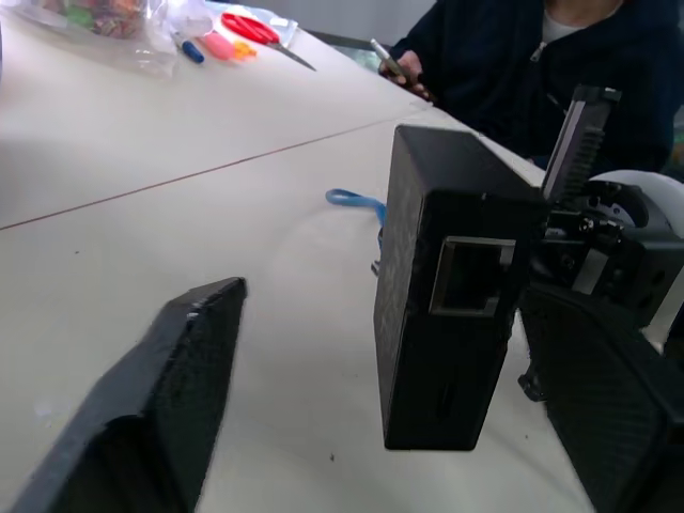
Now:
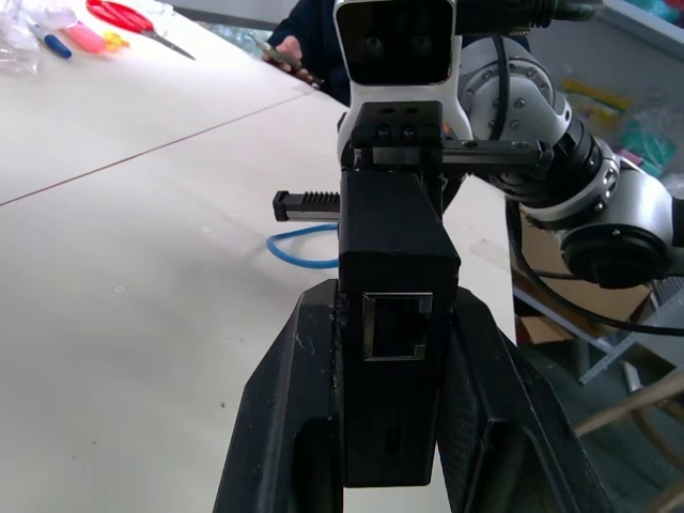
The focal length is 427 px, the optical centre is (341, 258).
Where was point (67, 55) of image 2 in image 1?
[200, 60]
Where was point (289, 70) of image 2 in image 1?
[403, 83]
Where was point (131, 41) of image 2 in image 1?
[258, 50]
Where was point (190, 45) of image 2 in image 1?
[311, 58]
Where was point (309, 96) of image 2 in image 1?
[427, 112]
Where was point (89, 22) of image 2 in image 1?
[222, 32]
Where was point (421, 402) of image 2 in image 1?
on the gripper
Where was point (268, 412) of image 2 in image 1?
on the gripper
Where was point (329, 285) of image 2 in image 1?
on the gripper
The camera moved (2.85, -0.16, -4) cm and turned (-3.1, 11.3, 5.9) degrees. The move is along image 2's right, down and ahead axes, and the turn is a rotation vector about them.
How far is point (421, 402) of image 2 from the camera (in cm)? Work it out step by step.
Same point in image 1: it moves with the camera, so can't triangulate
Depth ≈ 7.8 cm
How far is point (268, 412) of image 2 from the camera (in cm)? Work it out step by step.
Same point in image 1: it moves with the camera, so can't triangulate
Depth ≈ 6.2 cm
